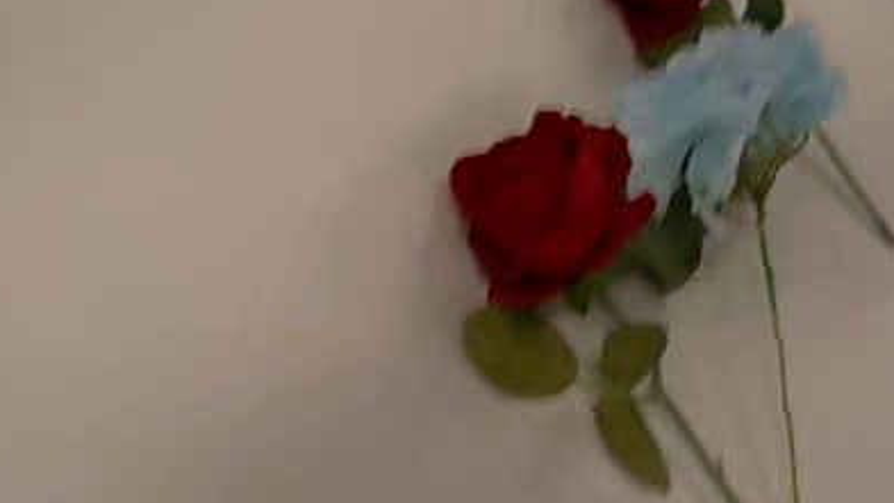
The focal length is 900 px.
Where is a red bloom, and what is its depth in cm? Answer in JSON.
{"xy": [551, 208], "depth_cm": 37.5}
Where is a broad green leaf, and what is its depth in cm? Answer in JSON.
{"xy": [524, 353], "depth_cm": 41.6}
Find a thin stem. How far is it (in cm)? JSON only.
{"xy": [770, 278], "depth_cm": 54.1}
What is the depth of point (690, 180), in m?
0.457
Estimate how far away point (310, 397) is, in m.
0.362
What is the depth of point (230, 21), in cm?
38.8
